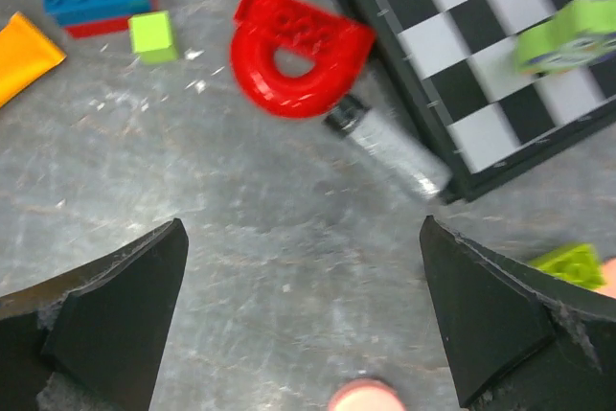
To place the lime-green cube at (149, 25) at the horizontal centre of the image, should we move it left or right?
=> right
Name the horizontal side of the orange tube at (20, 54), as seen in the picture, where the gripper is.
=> right
